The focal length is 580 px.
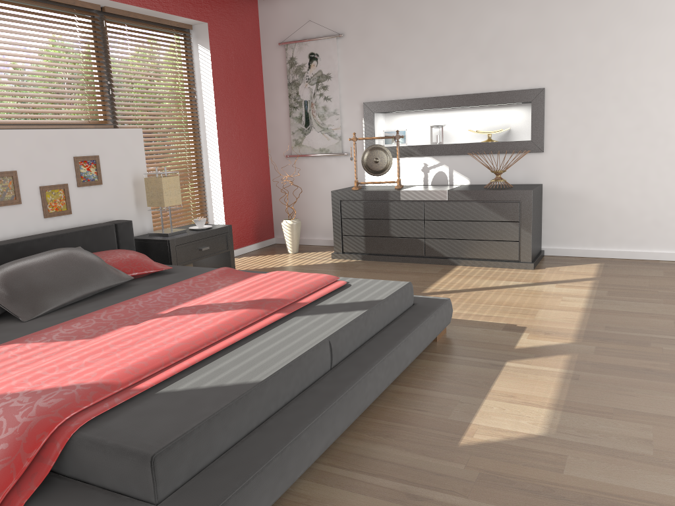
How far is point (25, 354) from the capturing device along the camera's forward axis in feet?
6.95

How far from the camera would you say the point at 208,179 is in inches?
214

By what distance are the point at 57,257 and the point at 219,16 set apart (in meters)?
3.12

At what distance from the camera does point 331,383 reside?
6.90ft

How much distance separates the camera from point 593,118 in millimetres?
4580

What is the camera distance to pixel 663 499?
1.66 metres

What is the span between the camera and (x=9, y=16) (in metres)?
3.69

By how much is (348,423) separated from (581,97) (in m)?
3.65

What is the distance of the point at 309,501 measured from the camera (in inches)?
68.2

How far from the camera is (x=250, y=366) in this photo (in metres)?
1.97

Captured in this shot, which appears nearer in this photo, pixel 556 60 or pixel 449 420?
pixel 449 420

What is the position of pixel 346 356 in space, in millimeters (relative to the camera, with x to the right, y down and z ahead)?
(36, 420, 2363)

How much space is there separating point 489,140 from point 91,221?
3278 mm

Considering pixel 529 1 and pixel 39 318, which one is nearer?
pixel 39 318

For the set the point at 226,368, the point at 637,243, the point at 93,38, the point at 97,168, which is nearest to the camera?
the point at 226,368

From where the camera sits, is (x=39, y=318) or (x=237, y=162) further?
(x=237, y=162)

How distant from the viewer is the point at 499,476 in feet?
5.93

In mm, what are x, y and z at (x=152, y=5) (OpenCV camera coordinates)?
(-1432, -1917, 4528)

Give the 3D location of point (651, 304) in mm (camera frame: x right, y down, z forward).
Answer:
(1857, 302, 3457)

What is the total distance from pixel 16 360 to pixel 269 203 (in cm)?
412

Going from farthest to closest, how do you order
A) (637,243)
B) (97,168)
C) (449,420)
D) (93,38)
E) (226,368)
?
(637,243)
(93,38)
(97,168)
(449,420)
(226,368)

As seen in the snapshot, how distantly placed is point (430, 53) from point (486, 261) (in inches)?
74.7

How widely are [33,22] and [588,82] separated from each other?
4024mm
